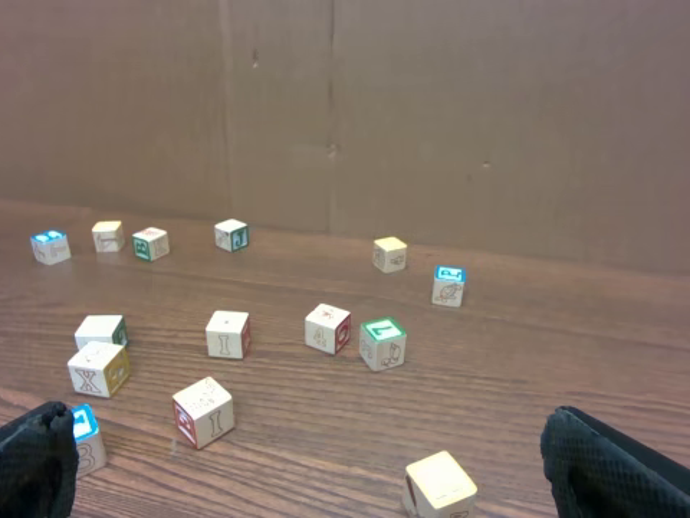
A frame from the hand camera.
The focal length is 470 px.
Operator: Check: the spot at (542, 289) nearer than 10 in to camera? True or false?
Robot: False.
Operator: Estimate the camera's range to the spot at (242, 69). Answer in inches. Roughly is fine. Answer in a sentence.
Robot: In camera coordinates, the spot at (242, 69) has a depth of 23 in.
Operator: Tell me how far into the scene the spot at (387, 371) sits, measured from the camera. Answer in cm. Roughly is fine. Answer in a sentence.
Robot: The distance from the camera to the spot at (387, 371) is 39 cm.
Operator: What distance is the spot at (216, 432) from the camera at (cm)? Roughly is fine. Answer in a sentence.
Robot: In this image, the depth of the spot at (216, 432) is roughly 32 cm.
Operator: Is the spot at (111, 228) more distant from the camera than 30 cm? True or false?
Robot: True.
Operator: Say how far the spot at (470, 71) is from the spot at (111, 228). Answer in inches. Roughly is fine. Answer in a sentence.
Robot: The Euclidean distance from the spot at (470, 71) to the spot at (111, 228) measures 18 in.
